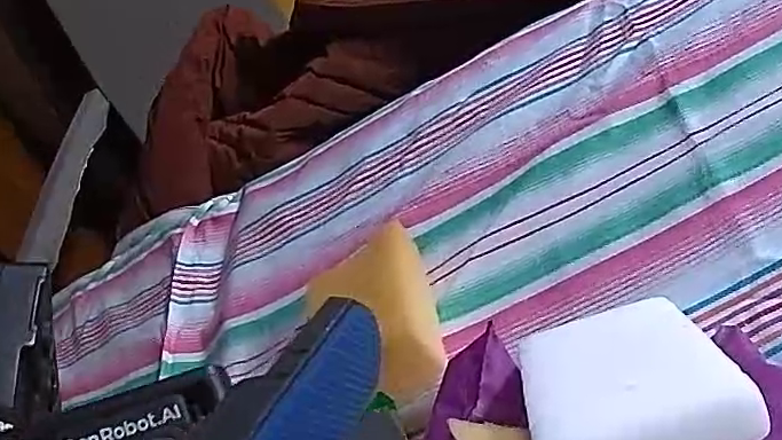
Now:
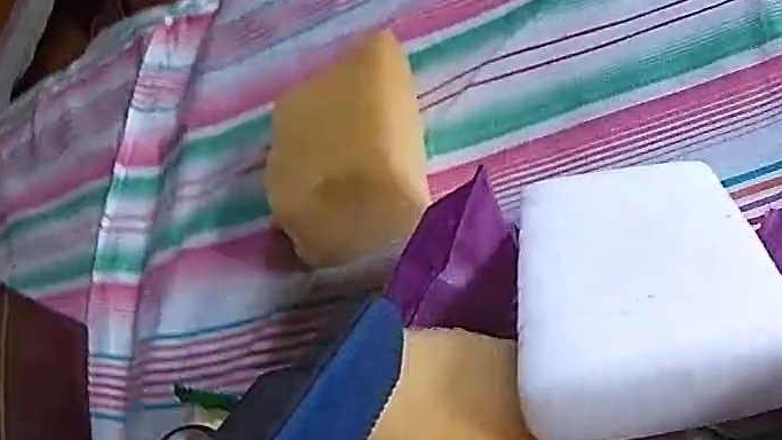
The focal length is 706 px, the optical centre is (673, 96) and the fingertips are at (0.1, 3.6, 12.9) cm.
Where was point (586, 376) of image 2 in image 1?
out of view
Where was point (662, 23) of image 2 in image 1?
[620, 187]
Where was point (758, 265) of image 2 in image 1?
[715, 357]
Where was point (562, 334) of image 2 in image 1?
[565, 423]
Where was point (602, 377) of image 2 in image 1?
out of view
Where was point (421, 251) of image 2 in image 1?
[452, 394]
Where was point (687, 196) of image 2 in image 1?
[654, 318]
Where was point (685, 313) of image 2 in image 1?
[659, 394]
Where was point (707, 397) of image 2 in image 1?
out of view
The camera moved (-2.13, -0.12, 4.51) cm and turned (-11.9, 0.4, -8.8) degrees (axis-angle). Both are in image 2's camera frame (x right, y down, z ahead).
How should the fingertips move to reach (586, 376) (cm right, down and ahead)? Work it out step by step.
Match in image 1: out of view, so can't triangulate
Depth ~ 11.4 cm
Right of the camera ~ -1.5 cm
Down from the camera ~ 4.8 cm
Offset = (right, down, depth) - fingertips = (-1.5, 4.8, 11.4) - (0.1, 3.6, 12.9) = (-1.6, 1.2, -1.5) cm
Would closing now pinch that exact spot? yes
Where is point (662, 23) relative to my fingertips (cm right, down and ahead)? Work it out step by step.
Match in image 1: (620, 187)
Lens distortion: small
With the camera's turn undone = (620, 187) rotated by (11.9, -0.4, 8.8) degrees = (613, 31)
Shift in x = 613 - 662 = -49 px
Pixels from centre = 613 - 673 = -60 px
Depth = (focal length * move right - pixels from centre * move ahead) / shift = (706 * (-2.13) - (-60) * 4.51) / (-49) = (-1503.78 - (-270.6)) / (-49) = -1233.18 / (-49) = 25.2 cm
Right of the camera = (x - centre x) * depth / focal length = (662 - 673) * 25.2 / 706 = -0.4 cm
Down from the camera = (y - centre y) * depth / focal length = (23 - 96) * 25.2 / 706 = -2.6 cm
Offset = (right, down, depth) - fingertips = (-0.4, -2.6, 25.2) - (0.1, 3.6, 12.9) = (-0.5, -6.2, 12.3) cm
Would closing now pinch that exact spot? no
